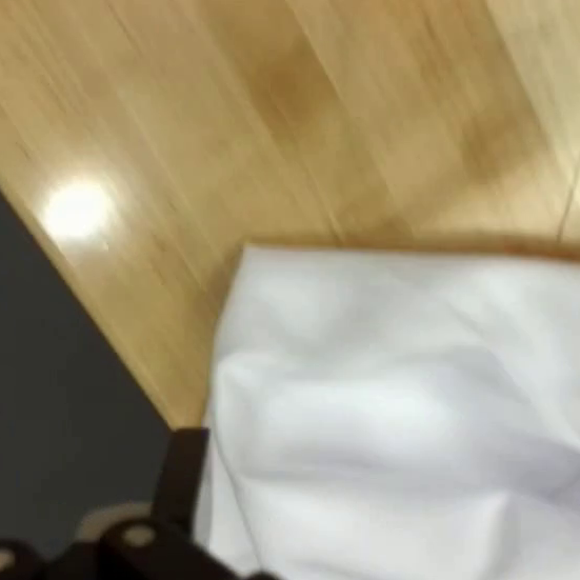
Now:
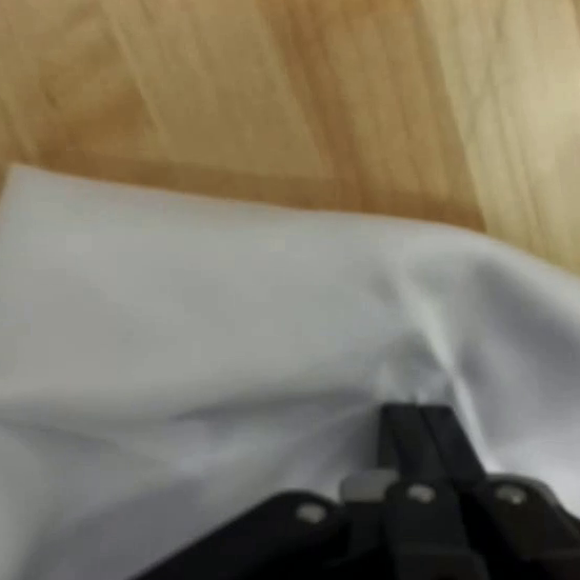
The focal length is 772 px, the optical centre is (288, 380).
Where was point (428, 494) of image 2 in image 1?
on the gripper
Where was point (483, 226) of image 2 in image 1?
out of view
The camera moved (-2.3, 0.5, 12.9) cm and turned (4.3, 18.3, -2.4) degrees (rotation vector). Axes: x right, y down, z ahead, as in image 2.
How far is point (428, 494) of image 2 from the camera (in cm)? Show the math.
Match in image 1: it moves with the camera, so can't triangulate
Depth ≈ 12.5 cm
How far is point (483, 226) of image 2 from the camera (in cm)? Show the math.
Match in image 1: out of view, so can't triangulate
Depth ≈ 15.5 cm
